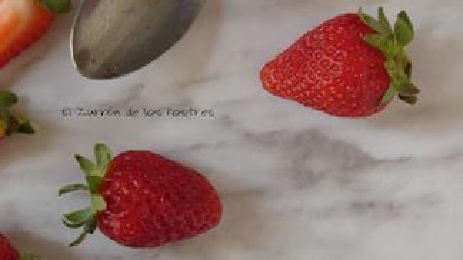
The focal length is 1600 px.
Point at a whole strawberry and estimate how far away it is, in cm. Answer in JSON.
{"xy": [142, 199], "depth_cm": 45.6}
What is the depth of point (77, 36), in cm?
46.8
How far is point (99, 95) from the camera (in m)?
0.476
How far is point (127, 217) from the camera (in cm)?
45.7
